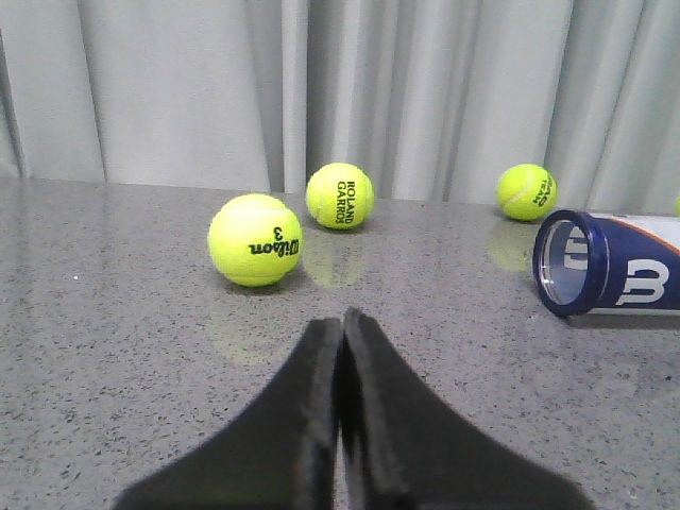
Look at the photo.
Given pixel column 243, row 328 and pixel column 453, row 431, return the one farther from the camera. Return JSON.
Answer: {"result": "pixel column 243, row 328"}
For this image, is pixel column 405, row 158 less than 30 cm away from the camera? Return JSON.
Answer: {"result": false}
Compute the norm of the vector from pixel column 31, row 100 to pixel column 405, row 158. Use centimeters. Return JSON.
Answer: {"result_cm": 44.1}
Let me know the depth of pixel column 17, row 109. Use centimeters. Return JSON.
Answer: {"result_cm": 59.6}
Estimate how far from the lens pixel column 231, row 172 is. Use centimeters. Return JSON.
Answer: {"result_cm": 65.1}
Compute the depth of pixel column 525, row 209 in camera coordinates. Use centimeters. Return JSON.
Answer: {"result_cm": 59.4}
